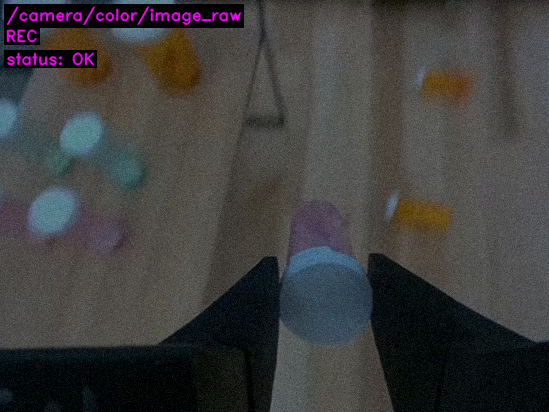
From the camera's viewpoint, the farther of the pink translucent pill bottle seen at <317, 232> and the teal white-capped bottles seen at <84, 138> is the teal white-capped bottles.
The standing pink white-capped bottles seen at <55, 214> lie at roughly 8 inches from the camera.
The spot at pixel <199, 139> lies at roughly 11 inches from the camera.
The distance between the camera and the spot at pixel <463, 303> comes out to 14 inches.
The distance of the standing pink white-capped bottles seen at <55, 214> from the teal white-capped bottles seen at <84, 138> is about 2 inches.
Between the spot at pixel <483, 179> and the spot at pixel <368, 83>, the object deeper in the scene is the spot at pixel <368, 83>.
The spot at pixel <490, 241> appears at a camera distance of 15 inches.
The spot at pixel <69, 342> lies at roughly 10 inches from the camera.
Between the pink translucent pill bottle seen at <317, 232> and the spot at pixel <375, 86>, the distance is 15 inches.
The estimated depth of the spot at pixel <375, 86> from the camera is 18 inches.
